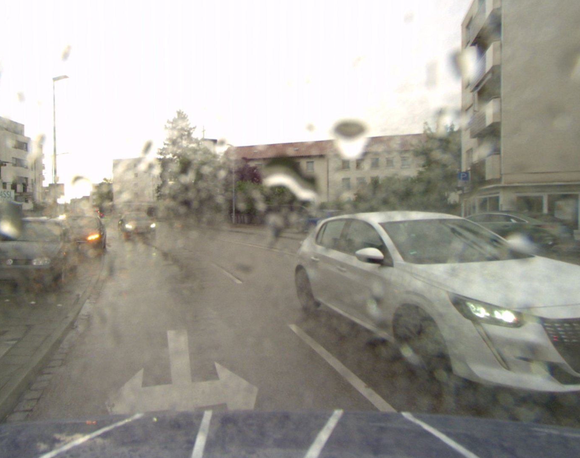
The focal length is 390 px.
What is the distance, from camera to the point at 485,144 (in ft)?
83.6

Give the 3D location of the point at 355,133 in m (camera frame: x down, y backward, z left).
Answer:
(-14.22, -59.92, -8.91)

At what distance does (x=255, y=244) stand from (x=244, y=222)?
76.9 feet

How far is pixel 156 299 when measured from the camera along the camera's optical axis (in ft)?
23.2

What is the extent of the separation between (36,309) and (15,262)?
1036mm

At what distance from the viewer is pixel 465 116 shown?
29.4 m

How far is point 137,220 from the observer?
20.9 meters

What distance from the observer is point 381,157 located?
56.0 meters

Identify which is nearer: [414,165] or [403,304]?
[403,304]

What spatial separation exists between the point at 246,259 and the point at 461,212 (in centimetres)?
2714

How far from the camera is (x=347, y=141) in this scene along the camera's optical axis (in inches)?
2339

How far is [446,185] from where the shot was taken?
120 feet

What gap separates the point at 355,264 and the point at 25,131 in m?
73.0

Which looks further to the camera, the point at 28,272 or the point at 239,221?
the point at 239,221

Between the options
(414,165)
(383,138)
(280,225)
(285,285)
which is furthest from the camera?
(383,138)

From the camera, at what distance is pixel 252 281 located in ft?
29.0

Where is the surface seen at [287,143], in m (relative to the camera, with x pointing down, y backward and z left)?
(-13.58, -61.97, 0.99)

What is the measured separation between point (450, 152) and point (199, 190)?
30.3m

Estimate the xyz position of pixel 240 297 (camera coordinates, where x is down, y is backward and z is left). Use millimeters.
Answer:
(1302, -7298, 992)

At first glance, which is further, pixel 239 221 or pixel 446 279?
pixel 239 221

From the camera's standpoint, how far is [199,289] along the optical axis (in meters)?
7.97

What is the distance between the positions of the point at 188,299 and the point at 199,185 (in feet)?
130

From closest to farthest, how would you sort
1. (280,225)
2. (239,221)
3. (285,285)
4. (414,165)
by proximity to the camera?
(285,285), (280,225), (239,221), (414,165)
